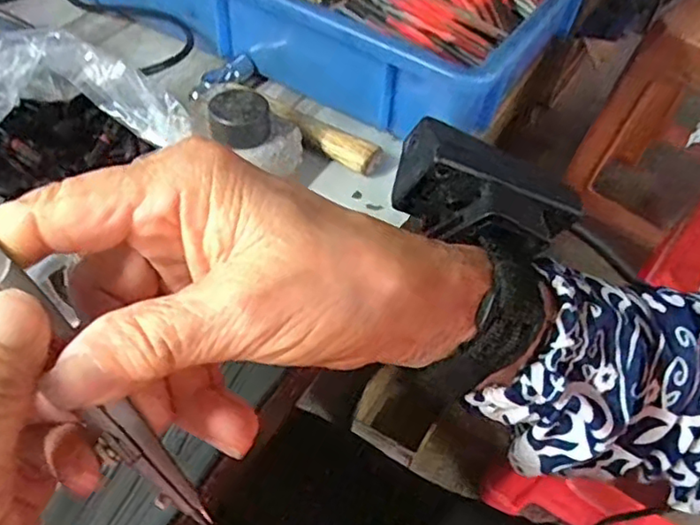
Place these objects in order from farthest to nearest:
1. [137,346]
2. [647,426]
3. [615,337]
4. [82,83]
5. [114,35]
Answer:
[114,35]
[82,83]
[647,426]
[615,337]
[137,346]

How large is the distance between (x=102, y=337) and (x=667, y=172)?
1.57 m

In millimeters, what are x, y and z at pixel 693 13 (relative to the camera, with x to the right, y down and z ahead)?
(581, -414, 1060)

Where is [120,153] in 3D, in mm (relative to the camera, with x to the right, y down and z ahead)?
(-150, -69, 408)

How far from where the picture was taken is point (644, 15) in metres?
1.85

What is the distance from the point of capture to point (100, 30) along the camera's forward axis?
54.4 centimetres

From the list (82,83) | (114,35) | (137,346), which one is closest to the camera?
(137,346)

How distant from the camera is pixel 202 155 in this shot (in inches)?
6.67

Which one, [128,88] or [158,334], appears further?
[128,88]

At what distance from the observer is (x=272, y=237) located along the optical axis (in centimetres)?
16.6

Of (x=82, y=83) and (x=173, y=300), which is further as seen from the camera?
(x=82, y=83)

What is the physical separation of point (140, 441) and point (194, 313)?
4.4cm

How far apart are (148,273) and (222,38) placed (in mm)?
366

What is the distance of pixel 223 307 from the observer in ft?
0.52

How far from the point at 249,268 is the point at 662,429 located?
0.20 metres

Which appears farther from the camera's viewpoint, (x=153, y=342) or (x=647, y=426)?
(x=647, y=426)

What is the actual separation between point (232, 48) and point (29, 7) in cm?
19.7

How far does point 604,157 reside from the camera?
149.3 centimetres

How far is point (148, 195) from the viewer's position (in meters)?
0.17

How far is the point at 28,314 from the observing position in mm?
155

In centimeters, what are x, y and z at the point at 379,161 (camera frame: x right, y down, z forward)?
(2.1, -6.9, 43.4)

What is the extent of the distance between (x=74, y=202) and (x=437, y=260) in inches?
4.11

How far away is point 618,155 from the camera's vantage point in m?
1.46
